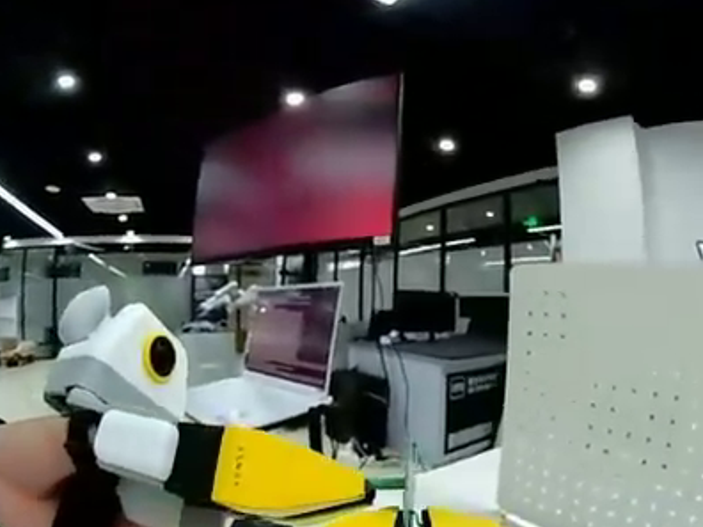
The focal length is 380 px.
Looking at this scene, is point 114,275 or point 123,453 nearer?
point 123,453

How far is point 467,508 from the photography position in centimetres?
46.1

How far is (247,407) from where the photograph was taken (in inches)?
27.41

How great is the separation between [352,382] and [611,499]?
2.436 meters

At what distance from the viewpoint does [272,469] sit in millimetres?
101

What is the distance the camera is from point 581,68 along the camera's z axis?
7.198ft

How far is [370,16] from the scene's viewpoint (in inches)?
83.59

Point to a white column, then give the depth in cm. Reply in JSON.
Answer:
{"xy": [599, 188], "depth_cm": 230.5}

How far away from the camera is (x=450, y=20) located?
2.068 meters

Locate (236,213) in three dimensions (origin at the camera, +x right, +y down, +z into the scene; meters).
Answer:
(-0.270, -0.123, 0.855)

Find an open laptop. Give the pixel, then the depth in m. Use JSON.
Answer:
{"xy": [292, 339], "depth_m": 0.840}

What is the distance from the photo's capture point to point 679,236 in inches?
74.95

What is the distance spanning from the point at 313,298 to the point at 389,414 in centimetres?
203.4

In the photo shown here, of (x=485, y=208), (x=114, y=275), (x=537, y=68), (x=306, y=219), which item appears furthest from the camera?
(x=114, y=275)

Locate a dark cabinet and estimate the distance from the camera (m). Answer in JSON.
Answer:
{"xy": [451, 401], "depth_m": 2.165}

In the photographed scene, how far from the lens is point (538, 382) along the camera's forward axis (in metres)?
0.414

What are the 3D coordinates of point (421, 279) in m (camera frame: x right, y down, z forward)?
(0.963, 0.215, 5.113)

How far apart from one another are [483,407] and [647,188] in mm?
2033

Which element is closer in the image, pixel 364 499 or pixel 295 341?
pixel 364 499

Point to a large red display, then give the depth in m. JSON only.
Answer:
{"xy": [304, 171], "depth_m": 0.751}

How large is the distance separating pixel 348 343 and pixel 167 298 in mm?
3709
